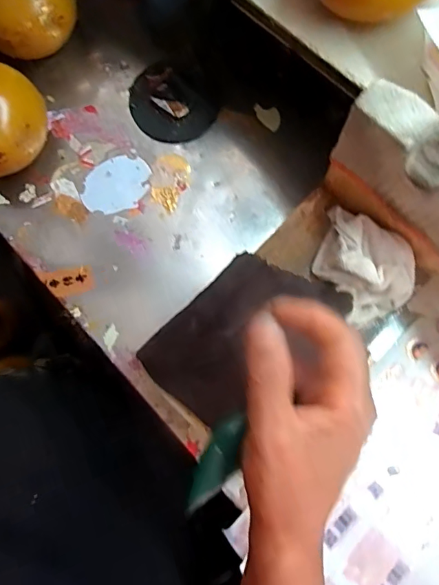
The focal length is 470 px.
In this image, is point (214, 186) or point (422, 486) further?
point (214, 186)

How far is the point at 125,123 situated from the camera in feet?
1.559

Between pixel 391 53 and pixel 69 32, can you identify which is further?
pixel 69 32

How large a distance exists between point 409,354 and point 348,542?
0.166 metres

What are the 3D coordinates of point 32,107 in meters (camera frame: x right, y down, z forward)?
(-0.172, -0.171, 0.433)

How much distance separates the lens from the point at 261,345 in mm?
234

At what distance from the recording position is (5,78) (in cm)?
40.9

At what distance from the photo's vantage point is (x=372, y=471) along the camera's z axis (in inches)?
15.46

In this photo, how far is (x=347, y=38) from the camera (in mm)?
343

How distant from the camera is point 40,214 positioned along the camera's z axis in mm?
454

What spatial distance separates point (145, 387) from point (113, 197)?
0.184 meters

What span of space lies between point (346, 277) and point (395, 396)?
0.118 meters

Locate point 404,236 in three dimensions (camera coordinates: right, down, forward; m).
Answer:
(0.147, -0.044, 0.372)

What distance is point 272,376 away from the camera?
0.760 feet

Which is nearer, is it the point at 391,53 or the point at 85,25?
the point at 391,53

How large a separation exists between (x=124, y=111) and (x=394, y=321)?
1.104 ft

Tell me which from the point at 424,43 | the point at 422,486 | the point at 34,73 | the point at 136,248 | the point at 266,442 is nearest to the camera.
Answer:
the point at 266,442

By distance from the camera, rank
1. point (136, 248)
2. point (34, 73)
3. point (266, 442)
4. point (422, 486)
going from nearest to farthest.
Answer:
point (266, 442), point (422, 486), point (136, 248), point (34, 73)

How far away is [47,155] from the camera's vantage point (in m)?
0.463

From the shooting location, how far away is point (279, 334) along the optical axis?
23.7 centimetres

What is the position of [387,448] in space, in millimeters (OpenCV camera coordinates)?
(142, 132, 398)

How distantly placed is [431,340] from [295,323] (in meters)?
0.223

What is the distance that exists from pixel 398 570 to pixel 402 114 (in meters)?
0.343
